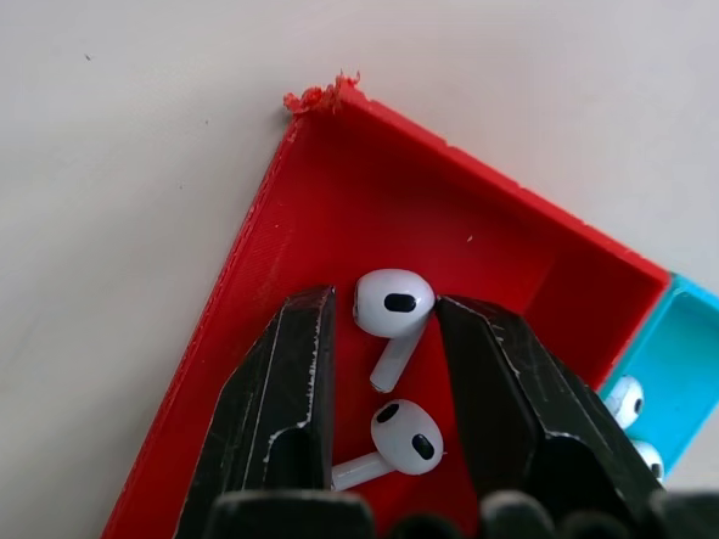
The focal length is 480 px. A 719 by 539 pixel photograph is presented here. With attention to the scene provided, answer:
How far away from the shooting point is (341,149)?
0.099 meters

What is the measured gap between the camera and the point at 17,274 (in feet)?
0.310

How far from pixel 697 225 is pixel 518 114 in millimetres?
59

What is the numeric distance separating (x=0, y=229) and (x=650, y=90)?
0.143 meters

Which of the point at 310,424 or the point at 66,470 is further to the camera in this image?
the point at 66,470

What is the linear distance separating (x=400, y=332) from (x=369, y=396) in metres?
0.022

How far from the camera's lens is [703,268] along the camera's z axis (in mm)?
126

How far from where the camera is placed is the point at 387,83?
0.098m

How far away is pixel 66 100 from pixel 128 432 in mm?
70

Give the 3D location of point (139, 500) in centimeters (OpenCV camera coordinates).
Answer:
(-5.1, 5.4, 10.9)

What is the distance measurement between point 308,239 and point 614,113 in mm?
76

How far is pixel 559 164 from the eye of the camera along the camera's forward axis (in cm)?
11.1

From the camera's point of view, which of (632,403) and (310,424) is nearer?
(310,424)

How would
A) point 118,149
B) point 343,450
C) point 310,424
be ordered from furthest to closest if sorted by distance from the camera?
point 343,450, point 118,149, point 310,424

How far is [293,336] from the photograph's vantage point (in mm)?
75

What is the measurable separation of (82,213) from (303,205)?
44mm

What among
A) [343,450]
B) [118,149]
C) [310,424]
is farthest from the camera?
[343,450]

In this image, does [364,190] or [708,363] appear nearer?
[364,190]

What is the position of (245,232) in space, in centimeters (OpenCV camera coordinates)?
(-2.4, -0.8, 10.0)

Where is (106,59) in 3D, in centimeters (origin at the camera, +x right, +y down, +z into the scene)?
(-4.7, -3.9, 8.9)

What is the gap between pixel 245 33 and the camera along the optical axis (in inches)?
3.62

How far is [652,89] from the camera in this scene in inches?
4.42

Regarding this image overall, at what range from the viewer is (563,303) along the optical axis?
4.34 inches
